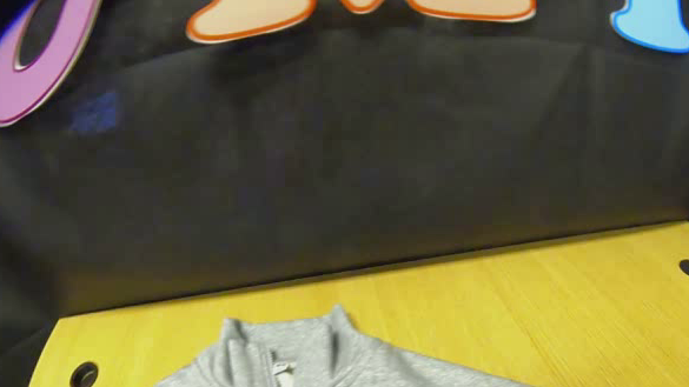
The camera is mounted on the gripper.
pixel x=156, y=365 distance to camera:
358 millimeters.
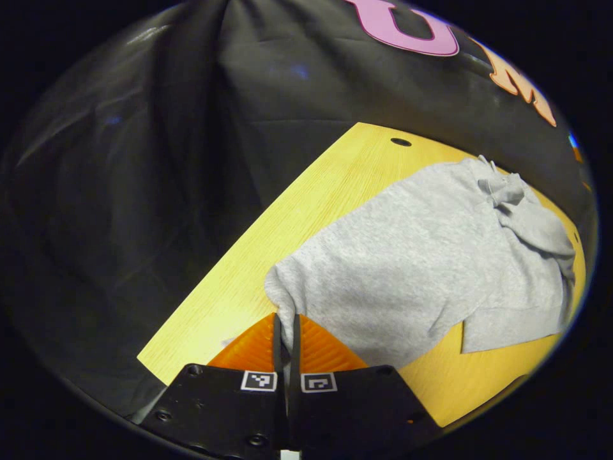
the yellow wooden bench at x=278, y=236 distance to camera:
214 millimeters.
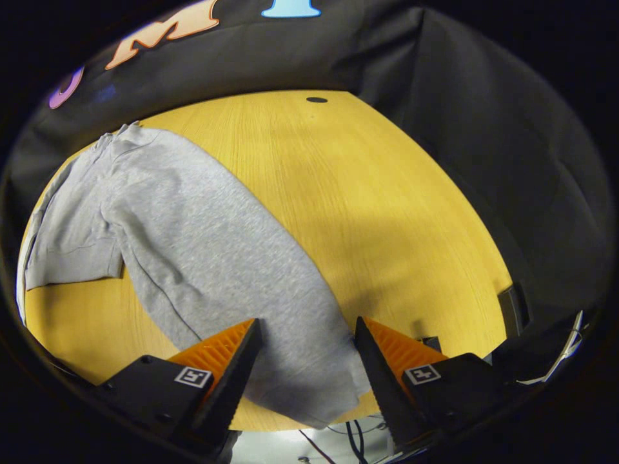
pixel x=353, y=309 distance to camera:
153 millimeters.
